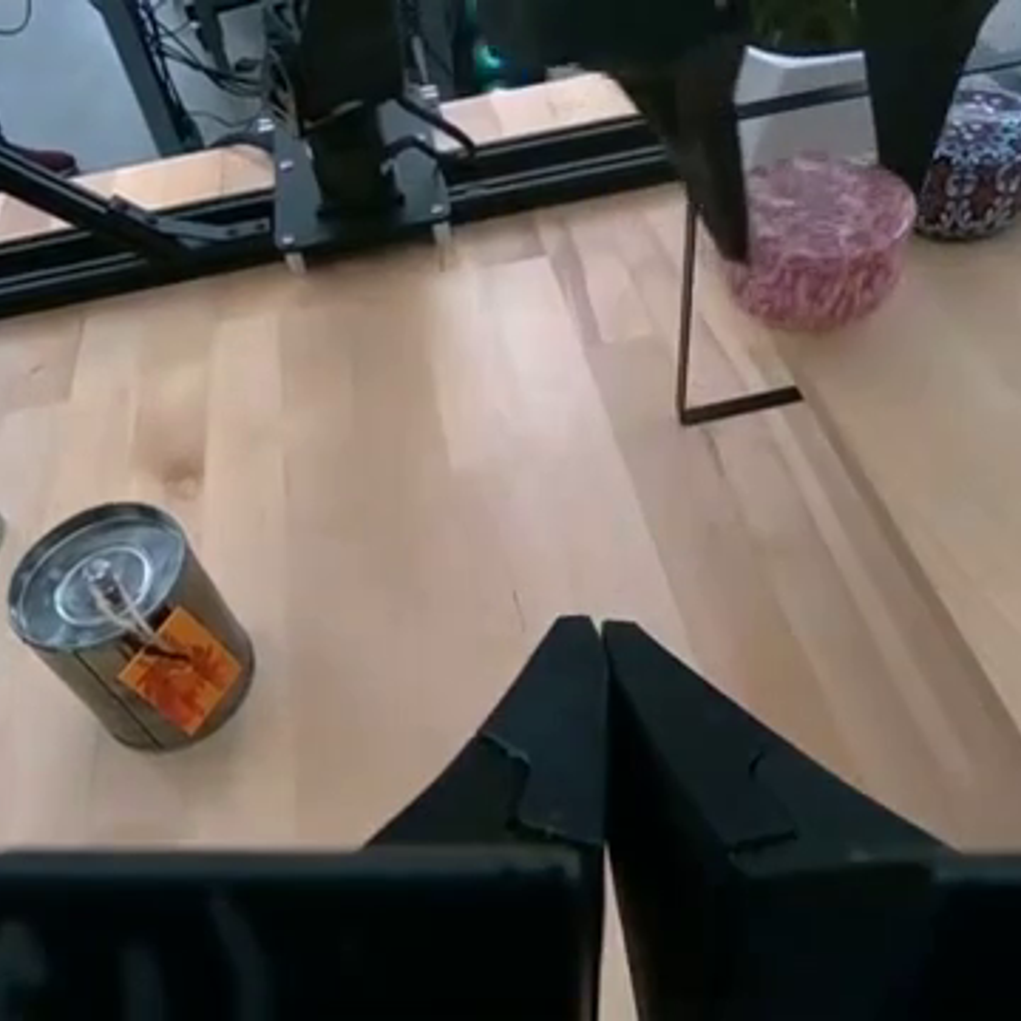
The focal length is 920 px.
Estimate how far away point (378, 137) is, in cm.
62.8
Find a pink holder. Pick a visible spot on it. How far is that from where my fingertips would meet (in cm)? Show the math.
Where the fingertips would meet: pixel (602, 664), depth ≈ 10.9 cm
Pink holder: pixel (835, 208), depth ≈ 29.5 cm
Ahead = object depth - fingertip depth = 29.5 - 10.9 = 18.6 cm
Right of the fingertips ≈ 9.3 cm
Down from the fingertips ≈ -11.5 cm
Distance = √(ahead² + right² + down²) = √(18.6² + 9.3² + (-11.5)²) = 23.8 cm
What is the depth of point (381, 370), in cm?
57.9
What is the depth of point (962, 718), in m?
0.388
